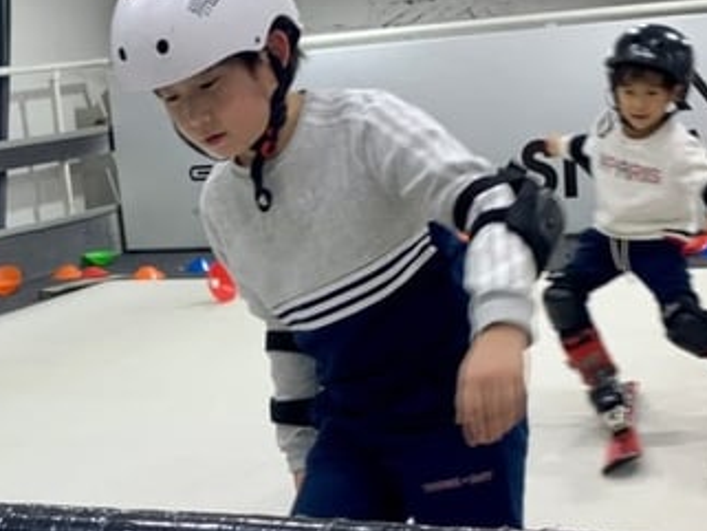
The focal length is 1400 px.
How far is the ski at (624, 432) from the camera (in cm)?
390.0
